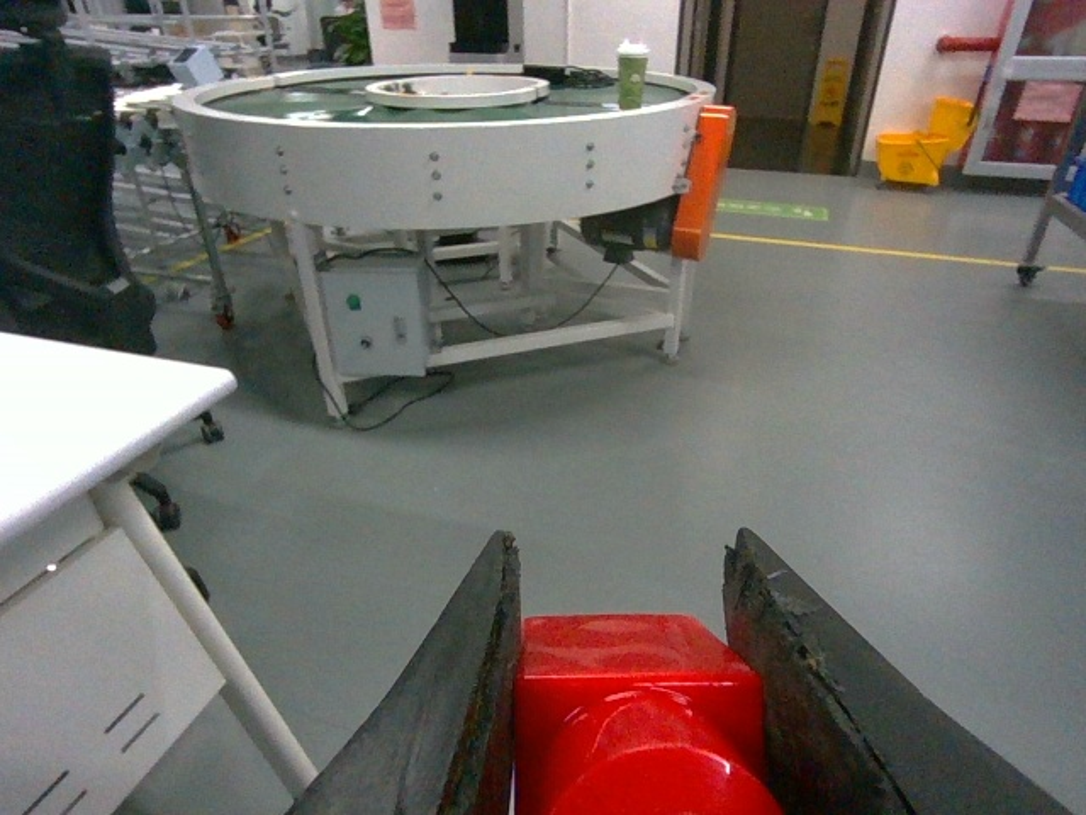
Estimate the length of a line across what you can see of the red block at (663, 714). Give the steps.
Physical span ≈ 2.9 cm
Endpoints: (515, 714), (762, 714)
Span in the image = 762 - 515 = 247 px
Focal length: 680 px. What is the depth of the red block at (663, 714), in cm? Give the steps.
Distance = focal length * physical span / span in the image = 680 * 2.9 / 247 = 8.0 cm
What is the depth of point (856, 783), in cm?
6.1
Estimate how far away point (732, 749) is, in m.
0.076
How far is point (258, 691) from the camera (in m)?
0.908
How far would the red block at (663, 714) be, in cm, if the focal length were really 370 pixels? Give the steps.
Distance = focal length * physical span / span in the image = 370 * 2.9 / 247 = 4.3 cm
